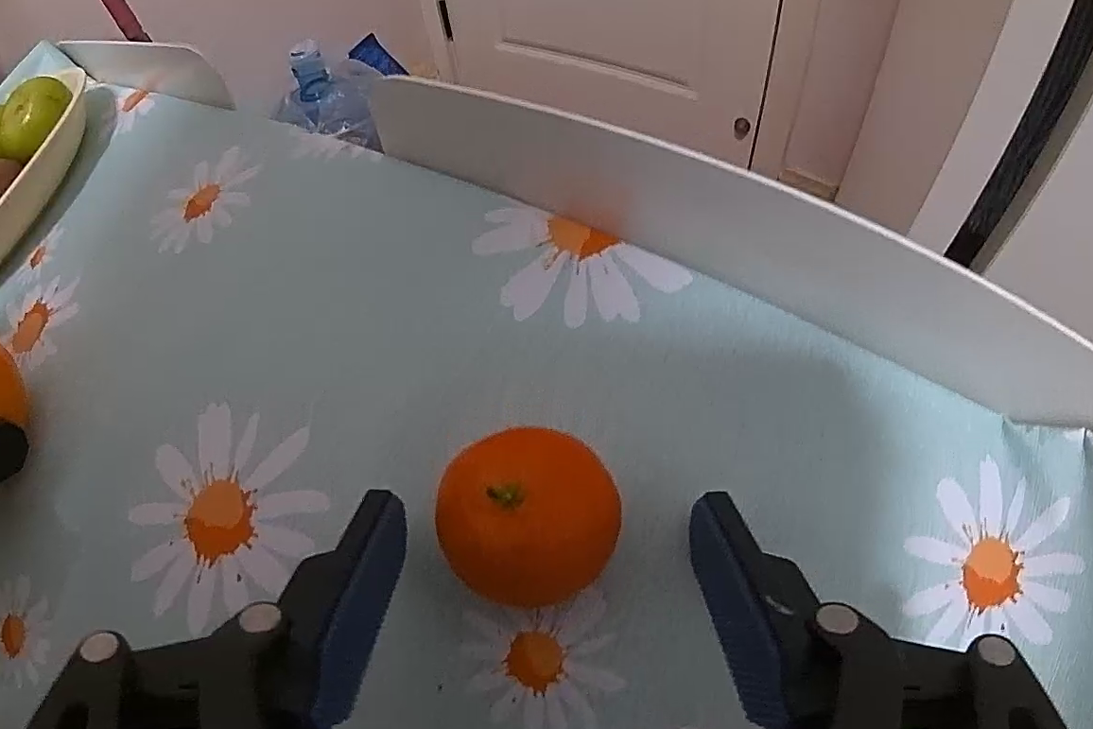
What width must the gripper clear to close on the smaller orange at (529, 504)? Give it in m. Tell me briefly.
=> The smaller orange at (529, 504) measures 0.035 m across.
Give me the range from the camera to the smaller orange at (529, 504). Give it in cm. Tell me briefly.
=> Relative to the camera, the smaller orange at (529, 504) sits at a depth of 9.9 cm.
